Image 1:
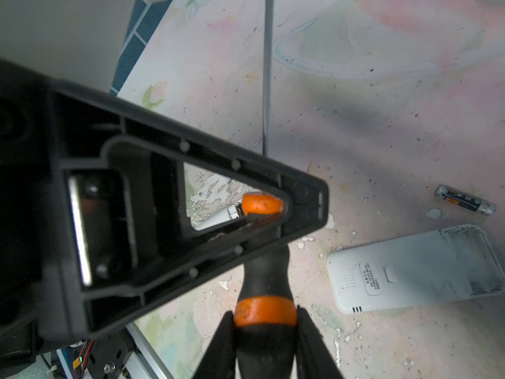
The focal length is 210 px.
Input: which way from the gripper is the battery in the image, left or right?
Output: right
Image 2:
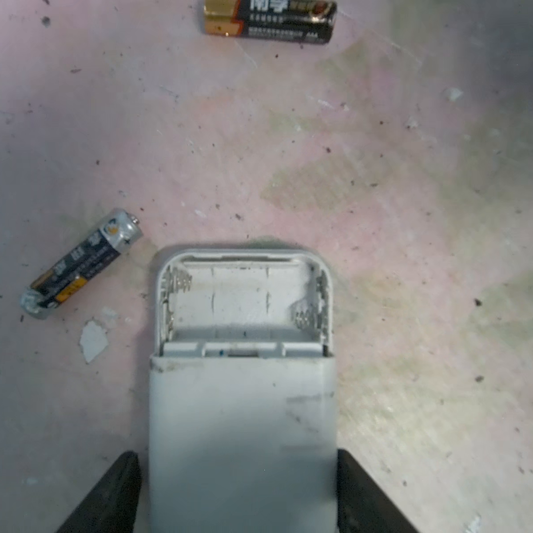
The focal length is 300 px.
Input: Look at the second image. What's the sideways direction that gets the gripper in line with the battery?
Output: left
